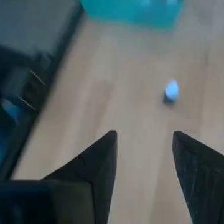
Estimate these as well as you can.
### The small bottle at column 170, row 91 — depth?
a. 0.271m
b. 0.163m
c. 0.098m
a. 0.271m

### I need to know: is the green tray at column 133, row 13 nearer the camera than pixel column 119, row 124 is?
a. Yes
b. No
b. No

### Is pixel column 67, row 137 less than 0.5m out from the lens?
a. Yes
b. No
a. Yes

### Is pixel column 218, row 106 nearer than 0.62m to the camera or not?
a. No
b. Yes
b. Yes

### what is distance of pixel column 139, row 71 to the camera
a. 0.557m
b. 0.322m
b. 0.322m

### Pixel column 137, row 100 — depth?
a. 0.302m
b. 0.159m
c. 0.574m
a. 0.302m

